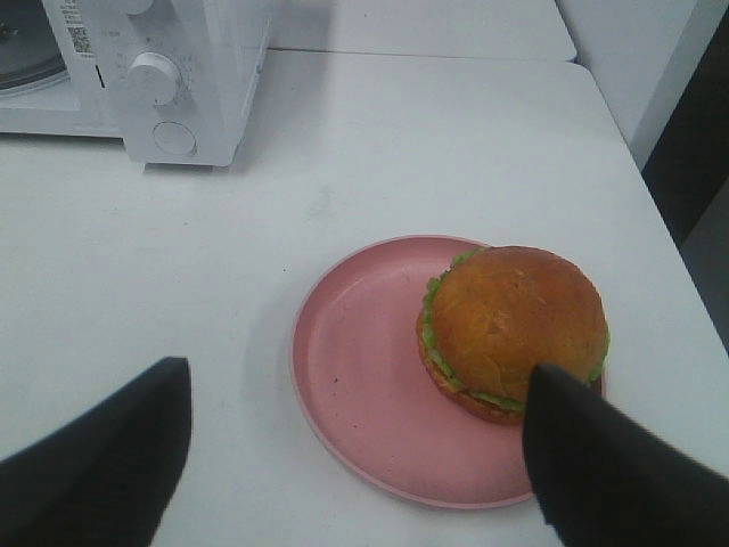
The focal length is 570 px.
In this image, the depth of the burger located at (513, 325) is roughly 310 millimeters.
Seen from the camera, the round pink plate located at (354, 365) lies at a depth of 389 millimeters.
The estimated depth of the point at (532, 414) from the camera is 127 millimeters.
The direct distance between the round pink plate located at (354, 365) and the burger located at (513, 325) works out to 123 millimeters.
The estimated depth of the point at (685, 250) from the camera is 720 millimeters.
